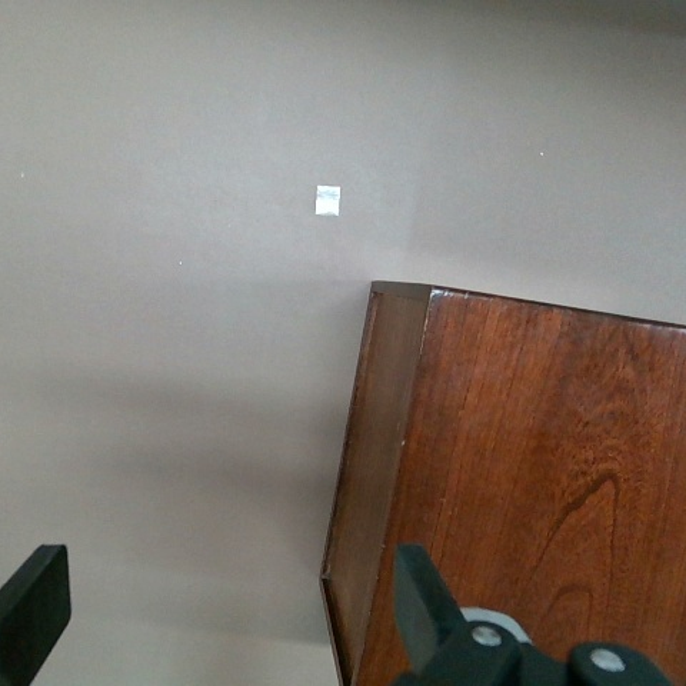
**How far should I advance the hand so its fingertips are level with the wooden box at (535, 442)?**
The axial distance from the jaws to the wooden box at (535, 442) is 231 millimeters.

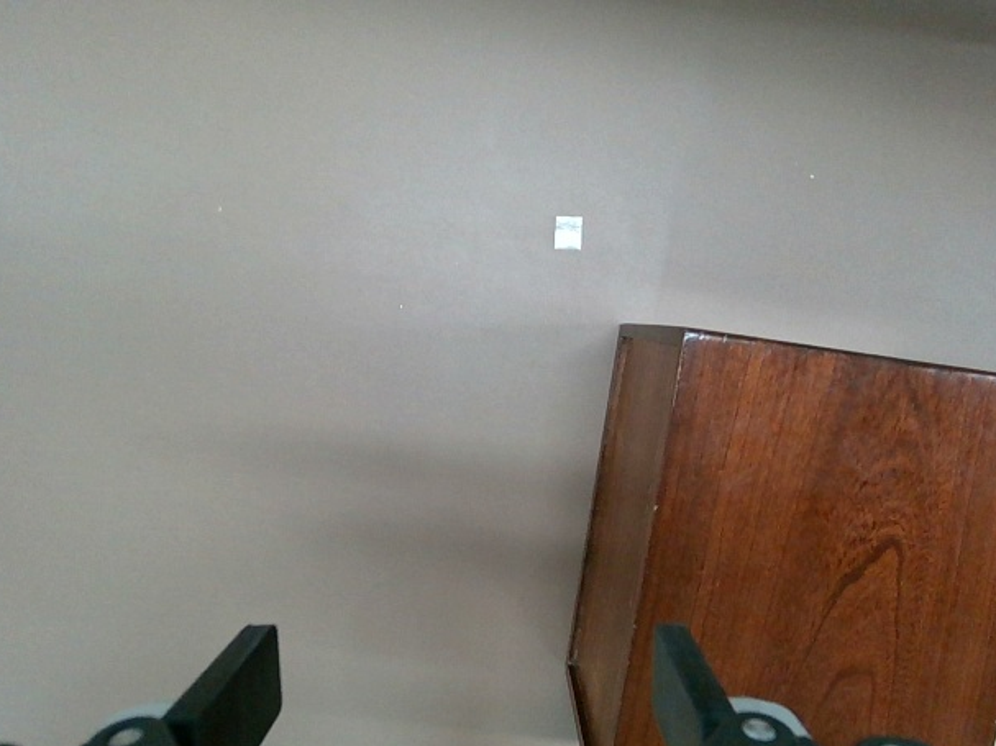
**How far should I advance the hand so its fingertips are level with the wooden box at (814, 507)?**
The axial distance from the jaws to the wooden box at (814, 507) is 233 millimeters.

